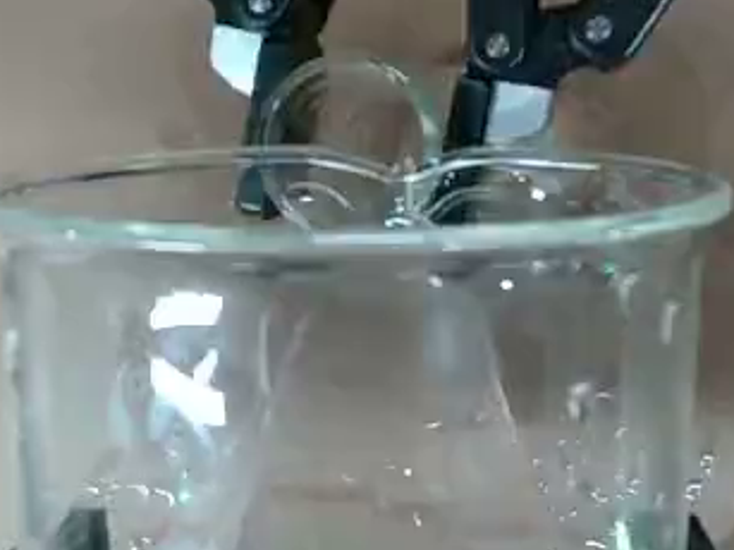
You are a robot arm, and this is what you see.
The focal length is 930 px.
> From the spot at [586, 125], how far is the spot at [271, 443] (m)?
0.171
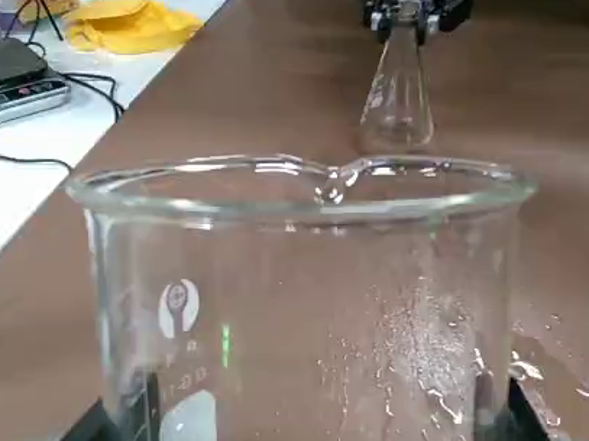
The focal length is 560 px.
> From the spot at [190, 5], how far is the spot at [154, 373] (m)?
1.125
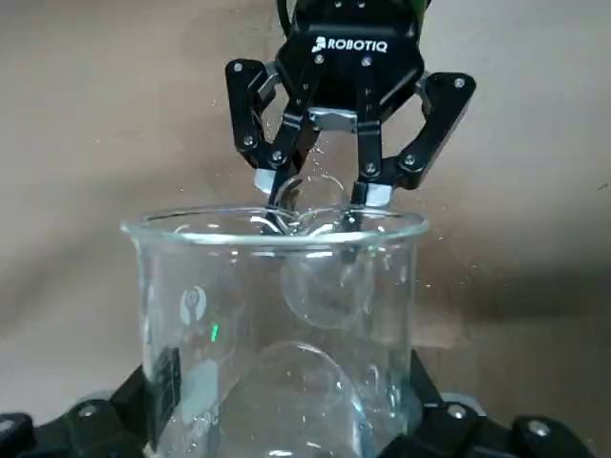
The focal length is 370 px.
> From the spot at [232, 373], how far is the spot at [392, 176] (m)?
0.134
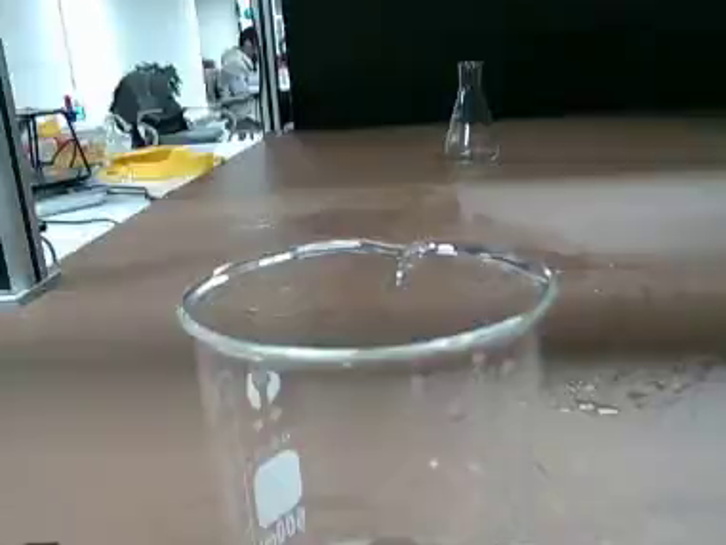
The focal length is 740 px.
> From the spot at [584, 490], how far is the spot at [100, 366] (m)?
0.300
